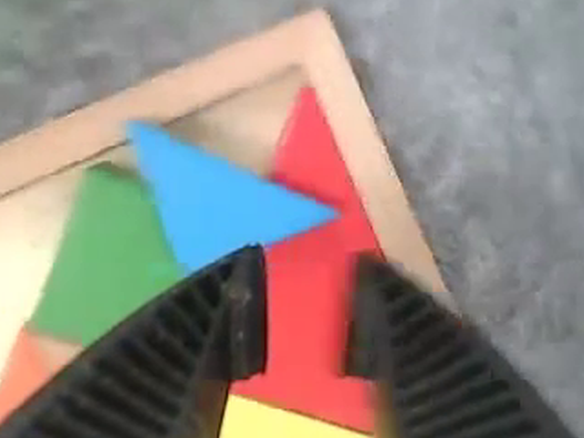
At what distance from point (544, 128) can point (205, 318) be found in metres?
0.12

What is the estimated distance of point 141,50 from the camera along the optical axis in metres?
0.18

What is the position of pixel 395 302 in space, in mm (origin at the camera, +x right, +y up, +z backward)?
(15, -12, -122)

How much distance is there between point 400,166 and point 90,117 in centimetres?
7.2

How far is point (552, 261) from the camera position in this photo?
0.672 feet

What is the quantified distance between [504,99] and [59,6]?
0.10 meters

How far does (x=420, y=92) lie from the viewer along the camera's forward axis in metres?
0.19

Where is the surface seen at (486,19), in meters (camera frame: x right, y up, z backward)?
(0.046, 0.047, -0.192)

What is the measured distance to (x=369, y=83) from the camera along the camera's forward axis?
0.627 ft

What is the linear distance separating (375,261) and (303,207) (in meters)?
0.05

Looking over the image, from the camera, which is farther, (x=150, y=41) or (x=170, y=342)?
(x=150, y=41)

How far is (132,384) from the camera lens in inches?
4.04

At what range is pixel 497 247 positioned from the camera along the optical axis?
0.20m

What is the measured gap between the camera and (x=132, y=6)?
7.11 inches

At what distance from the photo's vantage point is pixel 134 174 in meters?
0.18

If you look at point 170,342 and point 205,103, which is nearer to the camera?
point 170,342

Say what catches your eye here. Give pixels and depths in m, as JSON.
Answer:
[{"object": "blue triangle", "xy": [208, 201], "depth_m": 0.180}]
